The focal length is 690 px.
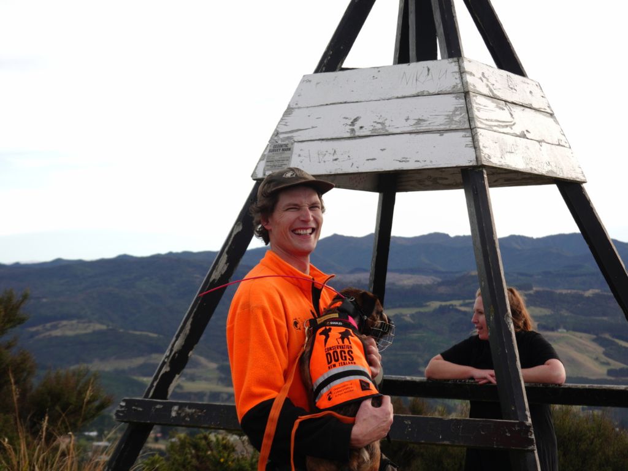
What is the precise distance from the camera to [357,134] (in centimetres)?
420

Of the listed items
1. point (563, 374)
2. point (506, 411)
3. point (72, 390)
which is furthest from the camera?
point (72, 390)

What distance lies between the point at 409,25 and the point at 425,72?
141cm

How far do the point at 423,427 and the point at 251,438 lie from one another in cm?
127

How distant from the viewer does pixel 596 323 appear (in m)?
71.1

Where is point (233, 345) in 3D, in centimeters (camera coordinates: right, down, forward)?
(-27, 38, 237)

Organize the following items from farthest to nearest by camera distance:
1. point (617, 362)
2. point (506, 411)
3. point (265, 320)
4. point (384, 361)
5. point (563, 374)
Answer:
point (384, 361), point (617, 362), point (563, 374), point (506, 411), point (265, 320)

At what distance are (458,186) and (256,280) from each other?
3.29 m

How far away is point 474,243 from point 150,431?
7.40 ft

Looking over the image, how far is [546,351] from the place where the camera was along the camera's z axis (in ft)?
14.0

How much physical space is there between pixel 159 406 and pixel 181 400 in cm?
13

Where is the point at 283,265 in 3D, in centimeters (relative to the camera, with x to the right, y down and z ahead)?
(-11, 11, 256)

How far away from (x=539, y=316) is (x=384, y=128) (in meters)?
74.3

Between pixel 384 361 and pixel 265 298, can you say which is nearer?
pixel 265 298

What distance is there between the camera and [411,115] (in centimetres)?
415

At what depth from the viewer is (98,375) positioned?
10.5 meters

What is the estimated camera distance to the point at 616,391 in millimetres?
4715

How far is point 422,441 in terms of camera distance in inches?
132

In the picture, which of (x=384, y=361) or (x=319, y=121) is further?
(x=384, y=361)

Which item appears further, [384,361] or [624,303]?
[384,361]

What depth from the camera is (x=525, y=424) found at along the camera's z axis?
341 cm

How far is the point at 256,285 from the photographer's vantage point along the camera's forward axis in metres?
2.41

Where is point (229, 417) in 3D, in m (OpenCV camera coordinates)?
(-0.44, 0.96, 3.66)
